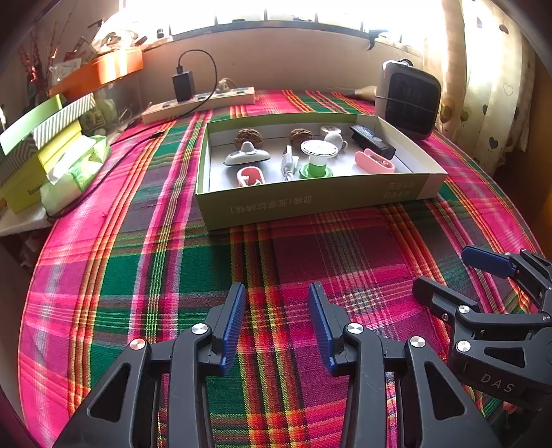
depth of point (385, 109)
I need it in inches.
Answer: 10.7 inches
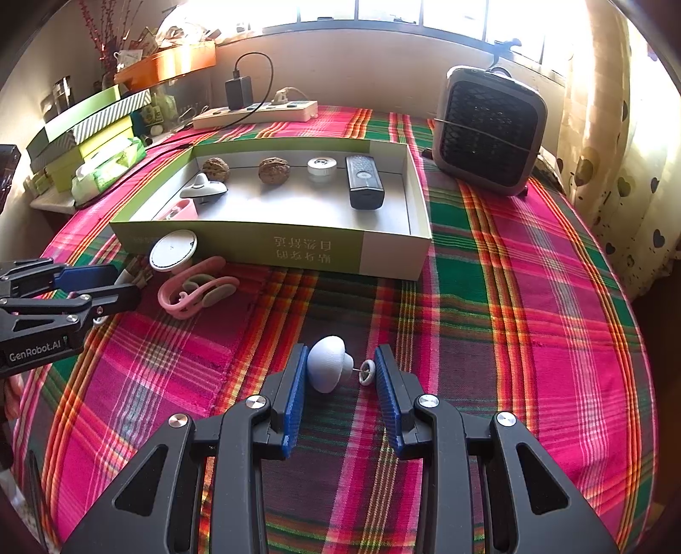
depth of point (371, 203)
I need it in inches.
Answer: 7.7 inches
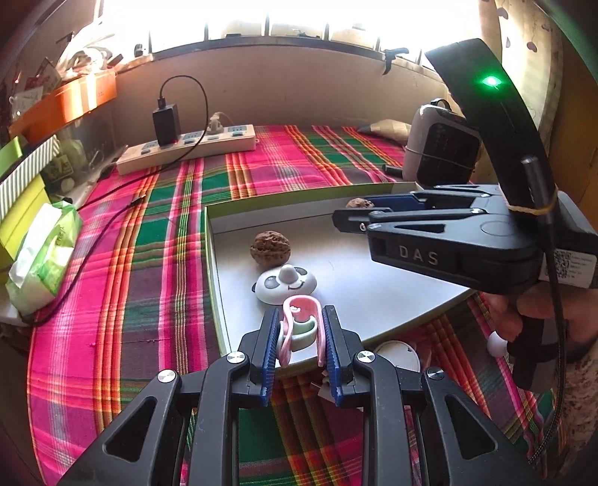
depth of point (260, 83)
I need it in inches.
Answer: 16.4 inches
